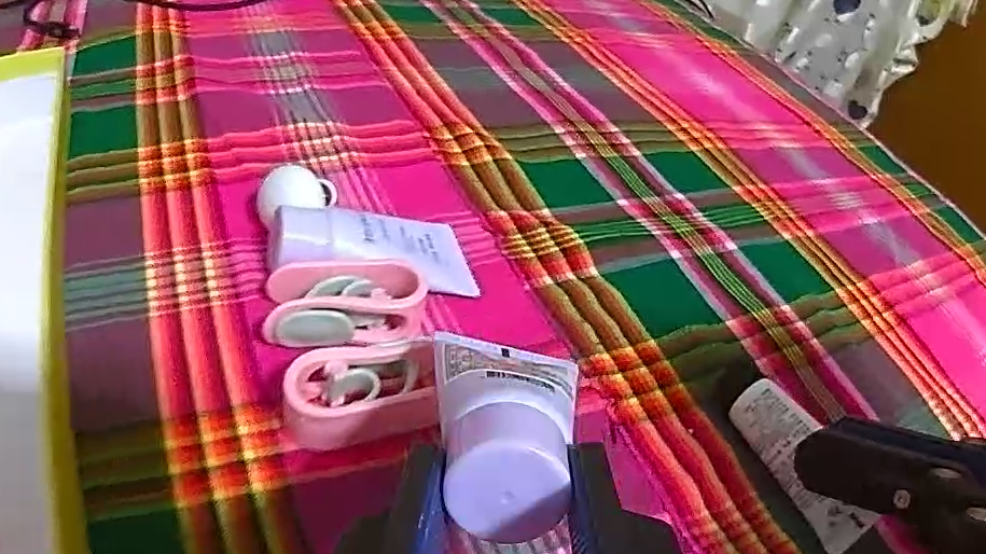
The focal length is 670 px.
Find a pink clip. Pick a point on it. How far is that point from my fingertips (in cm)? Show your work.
Where the fingertips would meet: at (512, 464), depth ~ 13.1 cm
Pink clip: at (323, 423), depth ~ 15.9 cm
Ahead = object depth - fingertip depth = 15.9 - 13.1 = 2.8 cm
Right of the fingertips ~ -4.7 cm
Down from the fingertips ~ -0.2 cm
Distance = sqrt(ahead**2 + right**2 + down**2) = sqrt(2.8**2 + (-4.7)**2 + (-0.2)**2) = 5.5 cm
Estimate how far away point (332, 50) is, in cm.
34.0
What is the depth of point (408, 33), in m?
0.377
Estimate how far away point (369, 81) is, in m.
0.320
